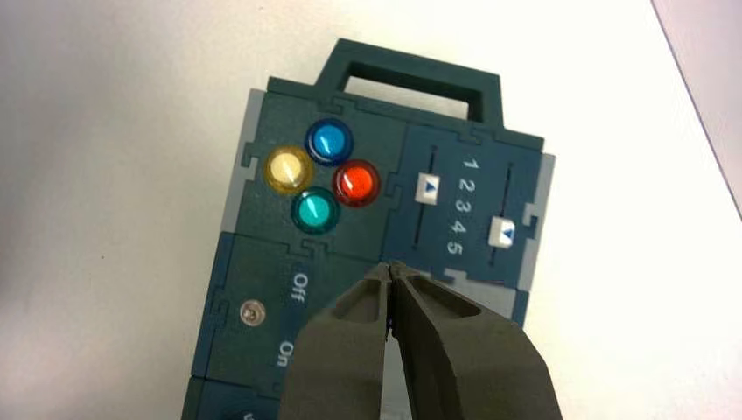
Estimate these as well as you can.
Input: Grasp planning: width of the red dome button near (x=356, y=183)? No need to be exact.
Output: Looks like 3 cm.
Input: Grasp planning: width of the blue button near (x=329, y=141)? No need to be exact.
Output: Looks like 3 cm.
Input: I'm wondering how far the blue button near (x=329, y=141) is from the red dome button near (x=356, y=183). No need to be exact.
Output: Best guess: 3 cm.
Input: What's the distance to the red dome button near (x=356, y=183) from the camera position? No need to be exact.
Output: The depth is 25 cm.
